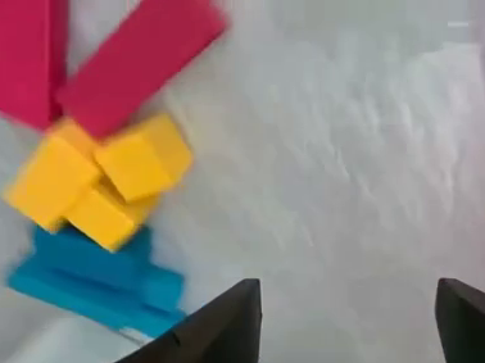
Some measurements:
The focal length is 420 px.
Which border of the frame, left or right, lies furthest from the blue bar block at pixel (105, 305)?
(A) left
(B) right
(B)
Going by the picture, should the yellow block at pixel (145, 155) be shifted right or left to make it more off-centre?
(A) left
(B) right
(A)
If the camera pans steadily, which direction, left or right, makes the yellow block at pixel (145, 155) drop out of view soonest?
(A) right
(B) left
(A)
